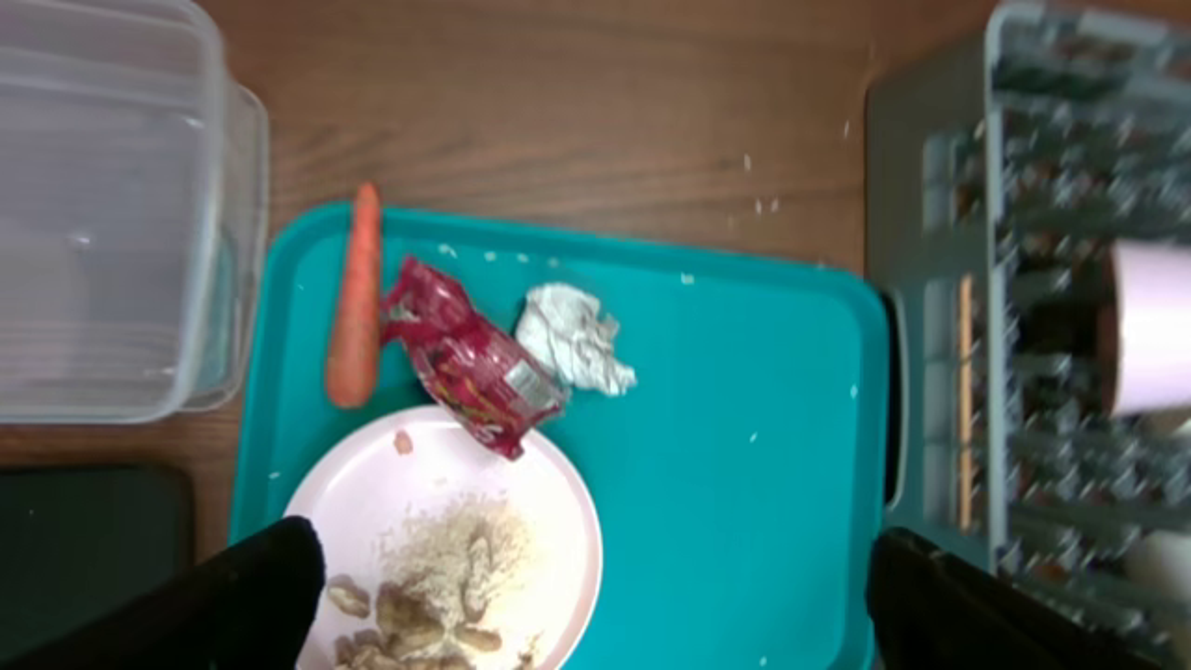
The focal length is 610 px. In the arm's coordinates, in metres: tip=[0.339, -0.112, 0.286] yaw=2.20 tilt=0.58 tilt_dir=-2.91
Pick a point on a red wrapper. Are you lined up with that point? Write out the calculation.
Red wrapper: at (481, 375)
Spot straight below the gripper: (486, 429)
Offset right in the picture ~ -0.001 m
Offset up in the picture ~ 0.029 m
Picture right, in the arm's axes = (cos(yaw), sin(yaw)) = (cos(2.20), sin(2.20)) = (-0.589, 0.808)
Picture up, in the arm's axes = (-sin(yaw), cos(yaw)) = (-0.808, -0.589)
Move = offset right * picture right + offset up * picture up = -0.001 * (-0.589, 0.808) + 0.029 * (-0.808, -0.589) = (-0.023, -0.018) m
New position = tip + move = (0.339, -0.112) + (-0.023, -0.018) = (0.316, -0.130) m
Distance to move = sqrt((-0.023)**2 + (-0.018)**2) = 0.029 m
Lined up (within 0.02 m)? 0.029 >= 0.02, so no
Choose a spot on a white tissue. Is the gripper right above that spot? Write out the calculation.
White tissue: at (564, 334)
Spot straight below the gripper: (486, 429)
Offset right in the picture ~ 0.045 m
Offset up in the picture ~ 0.054 m
Picture right, in the arm's axes = (cos(yaw), sin(yaw)) = (cos(2.20), sin(2.20)) = (-0.589, 0.808)
Picture up, in the arm's axes = (-sin(yaw), cos(yaw)) = (-0.808, -0.589)
Move = offset right * picture right + offset up * picture up = 0.045 * (-0.589, 0.808) + 0.054 * (-0.808, -0.589) = (-0.070, 0.005) m
New position = tip + move = (0.339, -0.112) + (-0.070, 0.005) = (0.269, -0.107) m
Distance to move = sqrt((-0.070)**2 + 0.005**2) = 0.070 m
Lined up (within 0.02 m)? 0.070 >= 0.02, so no
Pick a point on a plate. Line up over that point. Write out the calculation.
Plate: at (374, 486)
Spot straight below the gripper: (486, 429)
Offset right in the picture ~ -0.061 m
Offset up in the picture ~ -0.037 m
Picture right, in the arm's axes = (cos(yaw), sin(yaw)) = (cos(2.20), sin(2.20)) = (-0.589, 0.808)
Picture up, in the arm's axes = (-sin(yaw), cos(yaw)) = (-0.808, -0.589)
Move = offset right * picture right + offset up * picture up = -0.061 * (-0.589, 0.808) + (-0.037) * (-0.808, -0.589) = (0.066, -0.027) m
New position = tip + move = (0.339, -0.112) + (0.066, -0.027) = (0.405, -0.139) m
Distance to move = sqrt(0.066**2 + (-0.027)**2) = 0.071 m
Lined up before moving (within 0.02 m)? 0.071 >= 0.02, so no
